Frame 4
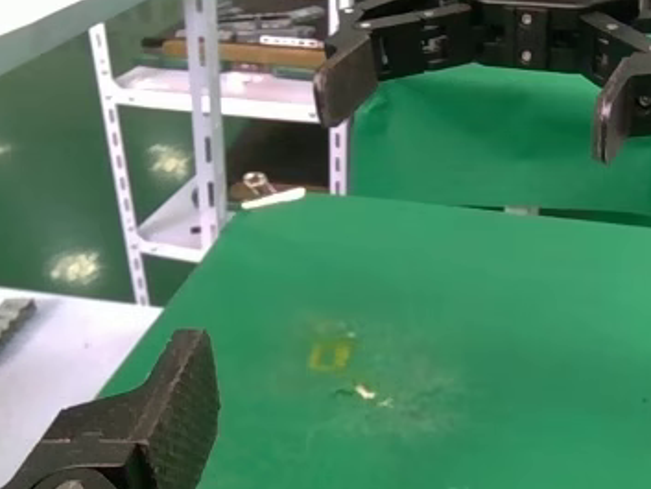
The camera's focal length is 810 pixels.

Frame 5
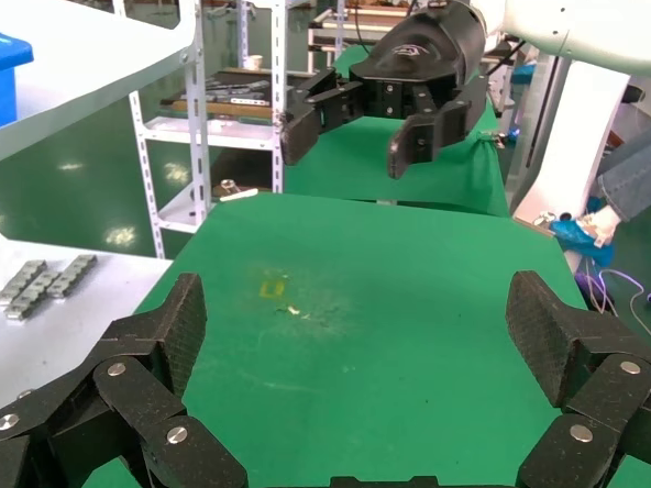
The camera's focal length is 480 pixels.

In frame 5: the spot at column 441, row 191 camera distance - 145 cm
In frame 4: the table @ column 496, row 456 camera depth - 55 cm
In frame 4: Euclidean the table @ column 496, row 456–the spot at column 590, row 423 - 8 cm
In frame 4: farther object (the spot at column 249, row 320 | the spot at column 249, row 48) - The spot at column 249, row 48
